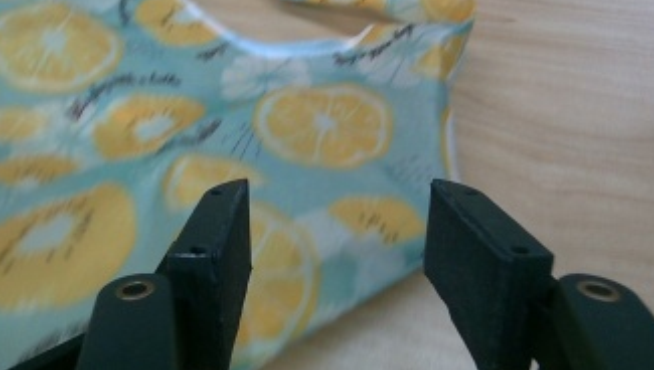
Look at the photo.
<question>Is pixel [147, 322] farther from the camera than pixel [399, 139], or is it the other way around? Reply in plain English.</question>
<answer>The farther one is pixel [399, 139].</answer>
<question>At what distance from the camera does pixel [369, 296] appear? Reply in plain English.</question>
<answer>163 mm.</answer>
<question>Say the depth of pixel [485, 346]. Reply in plain English.</question>
<answer>Looks like 77 mm.</answer>
<question>distance from camera to pixel [566, 260]? Reply in plain English.</question>
<answer>Close to 168 mm.</answer>
<question>What is the Euclidean distance between pixel [485, 346] and pixel [592, 173]? Reply in plain English.</question>
<answer>141 mm or so.</answer>
<question>How far is pixel [592, 173] from me, looking through this camera? Reply in plain English.</question>
<answer>The camera is 187 mm from pixel [592, 173].</answer>
